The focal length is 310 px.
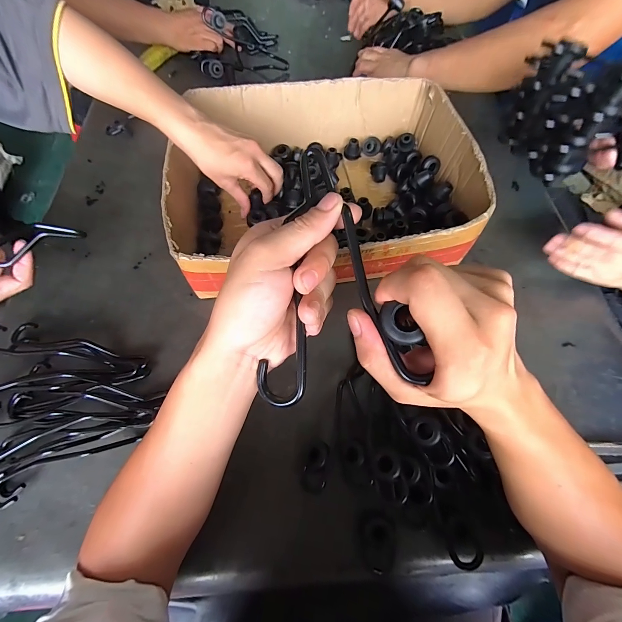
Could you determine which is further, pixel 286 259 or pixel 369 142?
pixel 369 142

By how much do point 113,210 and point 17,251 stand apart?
0.735 feet

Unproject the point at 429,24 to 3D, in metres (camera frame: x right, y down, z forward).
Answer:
(0.241, -0.581, 0.624)

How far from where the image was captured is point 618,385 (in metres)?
0.412

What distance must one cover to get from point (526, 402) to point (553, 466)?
2.33 inches

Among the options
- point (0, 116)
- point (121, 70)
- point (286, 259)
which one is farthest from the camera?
point (0, 116)

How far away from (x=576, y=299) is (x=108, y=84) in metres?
0.736

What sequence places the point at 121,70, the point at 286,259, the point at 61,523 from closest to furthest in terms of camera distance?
the point at 286,259
the point at 61,523
the point at 121,70

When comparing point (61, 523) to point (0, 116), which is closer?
point (61, 523)

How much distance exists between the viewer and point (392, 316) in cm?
18.4

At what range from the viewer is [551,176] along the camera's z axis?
0.374 meters

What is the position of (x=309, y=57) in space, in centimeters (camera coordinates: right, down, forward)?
(-0.3, -63.9, 77.6)

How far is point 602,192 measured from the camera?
130.2 centimetres

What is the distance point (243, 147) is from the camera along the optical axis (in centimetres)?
42.9

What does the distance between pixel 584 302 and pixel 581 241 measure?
0.127m

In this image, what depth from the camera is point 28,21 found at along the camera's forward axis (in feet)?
1.176

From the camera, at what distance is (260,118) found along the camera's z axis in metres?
0.526

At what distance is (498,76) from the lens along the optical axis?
480 millimetres

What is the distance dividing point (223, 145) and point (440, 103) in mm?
350

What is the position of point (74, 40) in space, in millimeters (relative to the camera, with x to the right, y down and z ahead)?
(-288, -329, 374)

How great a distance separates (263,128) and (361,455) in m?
0.540

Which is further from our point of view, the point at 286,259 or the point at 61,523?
the point at 61,523

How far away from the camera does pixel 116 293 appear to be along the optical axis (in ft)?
1.570
